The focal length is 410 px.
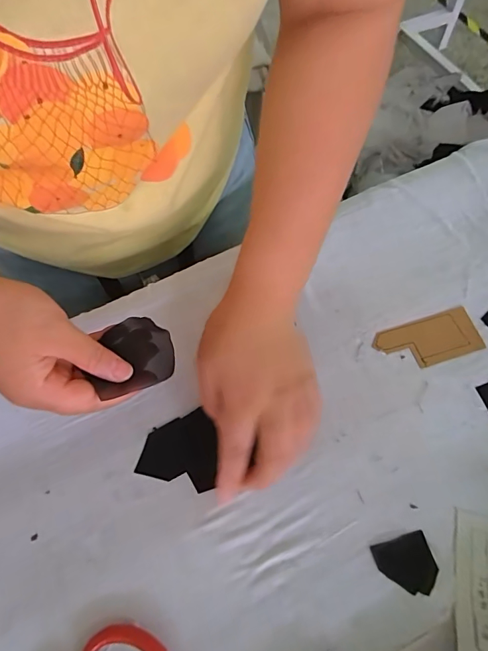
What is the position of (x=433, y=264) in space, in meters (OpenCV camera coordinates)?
(0.176, -0.057, 0.380)

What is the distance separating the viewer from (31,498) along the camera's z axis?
305mm

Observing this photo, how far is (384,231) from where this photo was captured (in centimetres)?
39.5

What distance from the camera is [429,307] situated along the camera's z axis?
36.2 cm

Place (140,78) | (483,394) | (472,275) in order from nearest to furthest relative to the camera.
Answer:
(140,78)
(483,394)
(472,275)

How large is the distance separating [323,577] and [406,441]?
0.114 metres

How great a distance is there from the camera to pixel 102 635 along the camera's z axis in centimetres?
25.7

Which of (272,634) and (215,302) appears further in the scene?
(215,302)

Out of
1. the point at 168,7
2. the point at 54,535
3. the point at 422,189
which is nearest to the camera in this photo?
the point at 168,7

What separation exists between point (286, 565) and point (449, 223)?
33.4cm

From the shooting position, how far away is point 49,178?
24.3cm

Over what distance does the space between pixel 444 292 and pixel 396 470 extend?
164 mm

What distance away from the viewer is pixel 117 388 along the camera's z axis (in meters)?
0.270

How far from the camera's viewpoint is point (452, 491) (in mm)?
295

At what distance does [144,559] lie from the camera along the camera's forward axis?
281 millimetres

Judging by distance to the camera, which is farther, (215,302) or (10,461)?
(215,302)

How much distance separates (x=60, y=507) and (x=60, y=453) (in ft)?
0.130

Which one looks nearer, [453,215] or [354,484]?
[354,484]

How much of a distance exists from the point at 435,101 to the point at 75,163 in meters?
1.091

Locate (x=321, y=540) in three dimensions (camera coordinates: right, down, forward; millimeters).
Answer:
(54, 149, 284)

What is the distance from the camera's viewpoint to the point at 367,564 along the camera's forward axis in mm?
277

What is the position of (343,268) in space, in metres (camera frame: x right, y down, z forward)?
(0.090, -0.051, 0.370)

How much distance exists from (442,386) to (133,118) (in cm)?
29.1
